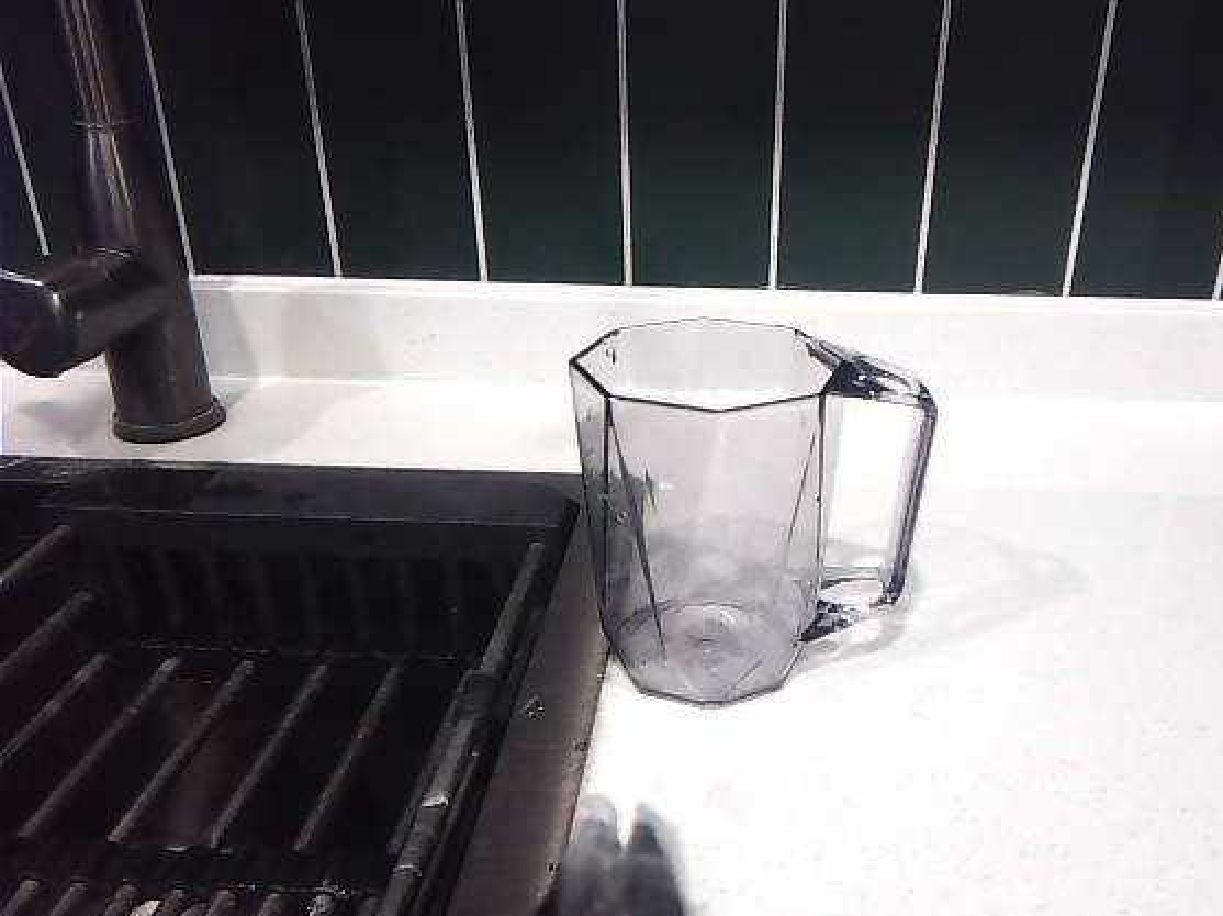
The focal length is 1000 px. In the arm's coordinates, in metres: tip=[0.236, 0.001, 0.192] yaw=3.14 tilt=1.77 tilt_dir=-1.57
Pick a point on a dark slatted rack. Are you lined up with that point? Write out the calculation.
Dark slatted rack: pixel (196, 745)
Going straight down, the gripper lands: below the image
Offset right in the image ≈ -0.192 m
Offset up in the image ≈ 0.241 m
Image right, in the arm's axes = (cos(yaw), sin(yaw)) = (cos(3.14), sin(3.14)) = (-1.000, 0.002)
Image up, in the arm's axes = (-sin(yaw), cos(yaw)) = (-0.002, -1.000)
Move = offset right * image right + offset up * image up = -0.192 * (-1.000, 0.002) + 0.241 * (-0.002, -1.000) = (0.192, -0.241) m
New position = tip + move = (0.236, 0.001) + (0.192, -0.241) = (0.428, -0.240) m
Distance to move = sqrt(0.192^2 + (-0.241)^2) = 0.308 m
Lined up (within 0.02 m)? 0.308 >= 0.02, so no
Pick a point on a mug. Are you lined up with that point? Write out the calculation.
Mug: pixel (712, 510)
Going straight down, the gripper lands: below the image
Offset right in the image ≈ 0.005 m
Offset up in the image ≈ 0.173 m
Image right, in the arm's axes = (cos(yaw), sin(yaw)) = (cos(3.14), sin(3.14)) = (-1.000, 0.002)
Image up, in the arm's axes = (-sin(yaw), cos(yaw)) = (-0.002, -1.000)
Move = offset right * image right + offset up * image up = 0.005 * (-1.000, 0.002) + 0.173 * (-0.002, -1.000) = (-0.005, -0.173) m
New position = tip + move = (0.236, 0.001) + (-0.005, -0.173) = (0.231, -0.172) m
Distance to move = sqrt((-0.005)^2 + (-0.173)^2) = 0.173 m
Lined up (within 0.02 m)? 0.173 >= 0.02, so no
